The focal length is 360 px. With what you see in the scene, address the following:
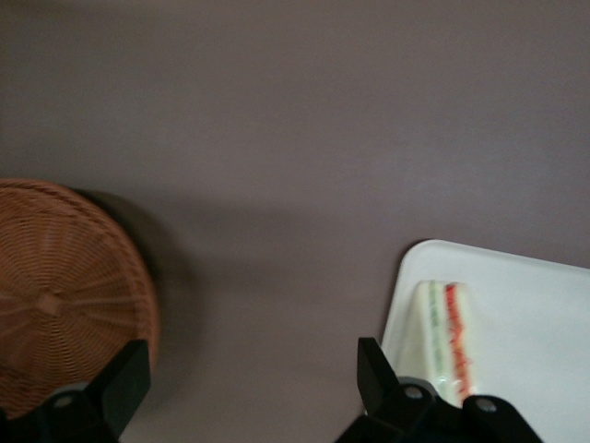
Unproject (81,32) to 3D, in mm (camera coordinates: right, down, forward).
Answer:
(-239, -214, 393)

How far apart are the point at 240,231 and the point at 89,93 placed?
0.754 feet

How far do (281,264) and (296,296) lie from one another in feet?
0.135

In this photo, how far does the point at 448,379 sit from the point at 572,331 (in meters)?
0.169

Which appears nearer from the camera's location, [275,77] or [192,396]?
[275,77]

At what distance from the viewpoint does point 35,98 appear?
0.407 metres

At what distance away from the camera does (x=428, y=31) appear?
365 mm

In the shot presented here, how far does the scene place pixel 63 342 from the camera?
42.4 centimetres

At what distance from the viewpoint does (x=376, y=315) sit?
0.405 meters

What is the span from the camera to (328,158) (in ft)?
1.274

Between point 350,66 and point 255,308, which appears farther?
point 255,308

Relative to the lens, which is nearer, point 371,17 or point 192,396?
point 371,17

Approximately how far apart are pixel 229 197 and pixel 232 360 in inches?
7.62

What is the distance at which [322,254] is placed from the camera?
402 millimetres

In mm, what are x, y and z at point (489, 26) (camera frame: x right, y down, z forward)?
(194, -202, 359)

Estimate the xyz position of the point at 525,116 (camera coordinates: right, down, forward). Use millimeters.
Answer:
(236, -113, 366)

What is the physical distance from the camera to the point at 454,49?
1.196 feet

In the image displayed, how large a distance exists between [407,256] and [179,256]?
25.8cm

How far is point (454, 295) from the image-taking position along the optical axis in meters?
0.385

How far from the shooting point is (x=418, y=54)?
368 millimetres

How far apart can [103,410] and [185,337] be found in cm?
33.5
